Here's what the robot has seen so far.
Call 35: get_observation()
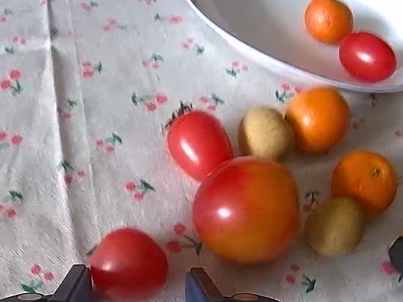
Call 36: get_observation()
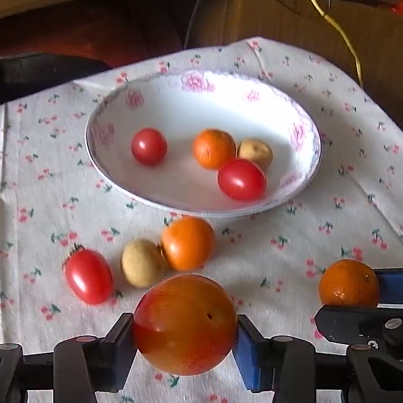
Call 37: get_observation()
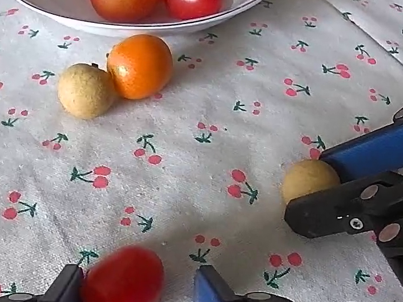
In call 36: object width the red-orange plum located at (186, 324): 4 centimeters
